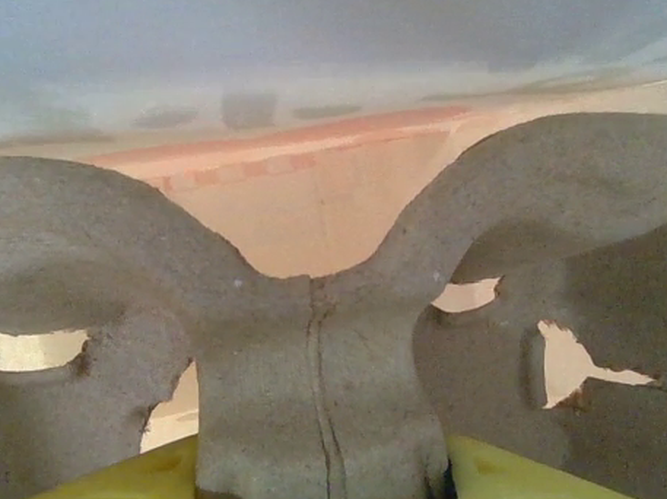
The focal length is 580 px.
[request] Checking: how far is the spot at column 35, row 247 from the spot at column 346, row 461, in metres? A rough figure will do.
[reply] It comes to 0.05 metres.
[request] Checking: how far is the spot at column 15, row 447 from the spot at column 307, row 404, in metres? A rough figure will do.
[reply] It comes to 0.07 metres.
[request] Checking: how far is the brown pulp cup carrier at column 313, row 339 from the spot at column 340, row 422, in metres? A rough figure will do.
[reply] It comes to 0.01 metres.
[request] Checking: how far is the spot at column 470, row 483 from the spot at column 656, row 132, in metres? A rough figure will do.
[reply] It comes to 0.06 metres.
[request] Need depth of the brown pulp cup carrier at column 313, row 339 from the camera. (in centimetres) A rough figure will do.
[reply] 8 centimetres from the camera.
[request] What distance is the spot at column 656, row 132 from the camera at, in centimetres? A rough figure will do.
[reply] 9 centimetres.
